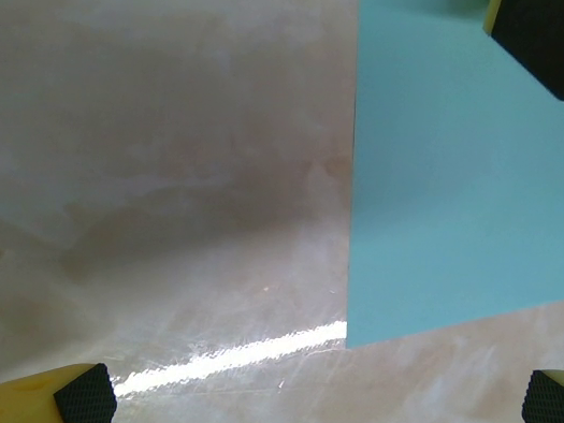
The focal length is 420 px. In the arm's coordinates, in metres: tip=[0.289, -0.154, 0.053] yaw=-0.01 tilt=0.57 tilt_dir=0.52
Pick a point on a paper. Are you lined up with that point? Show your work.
Paper: pixel (505, 198)
Where the gripper would land: (253, 325)
Error right in the picture: about 0.107 m
Error up in the picture: about 0.036 m
Picture right, in the arm's axes = (cos(yaw), sin(yaw)) = (cos(-0.01), sin(-0.01)) = (1.000, -0.010)
Picture up, in the arm's axes = (-sin(yaw), cos(yaw)) = (0.010, 1.000)
Move = error right * picture right + error up * picture up = 0.107 * (1.000, -0.010) + 0.036 * (0.010, 1.000) = (0.107, 0.035) m
New position = tip + move = (0.289, -0.154) + (0.107, 0.035) = (0.396, -0.119) m
Distance to move = sqrt(0.107^2 + 0.035^2) = 0.113 m
Lined up (within 0.02 m)? 0.113 >= 0.02, so no
